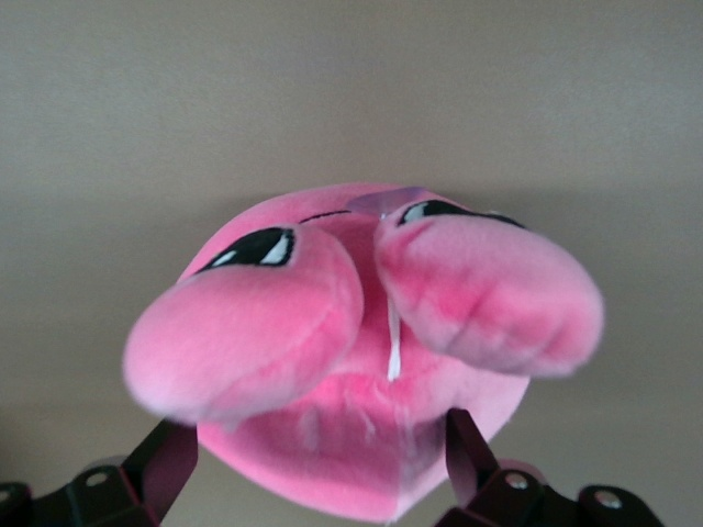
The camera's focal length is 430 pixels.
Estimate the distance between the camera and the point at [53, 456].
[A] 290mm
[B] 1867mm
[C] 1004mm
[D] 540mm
[A]

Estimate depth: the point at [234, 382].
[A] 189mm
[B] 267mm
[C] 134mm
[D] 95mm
[D]

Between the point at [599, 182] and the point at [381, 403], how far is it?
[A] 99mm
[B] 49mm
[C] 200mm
[C]

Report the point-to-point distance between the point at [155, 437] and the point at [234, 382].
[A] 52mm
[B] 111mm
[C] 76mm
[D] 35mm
[A]

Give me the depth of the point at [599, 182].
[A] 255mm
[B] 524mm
[A]

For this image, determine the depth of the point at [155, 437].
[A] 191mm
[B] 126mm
[B]

